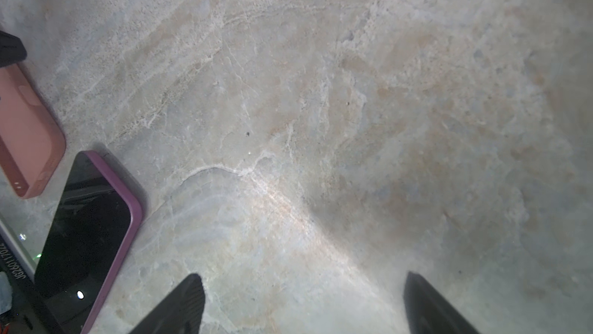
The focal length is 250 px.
the phone @ (84,242) depth along approach from the fingertips (centimetres): 8.3
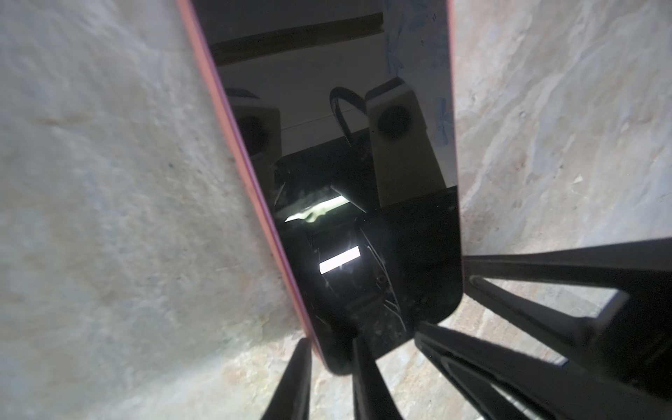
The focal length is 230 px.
the pink phone case @ (240,152) depth along approach from the fingertips (centimetres): 0.6
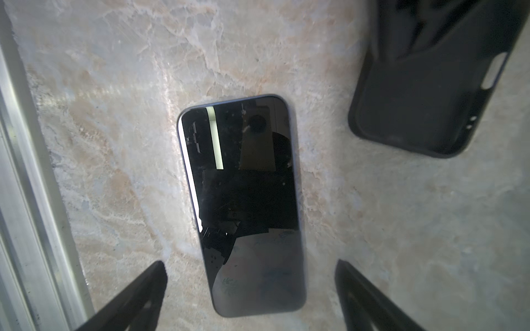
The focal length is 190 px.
the black phone case @ (429,85) depth along approach from the fingertips (centimetres): 6.1
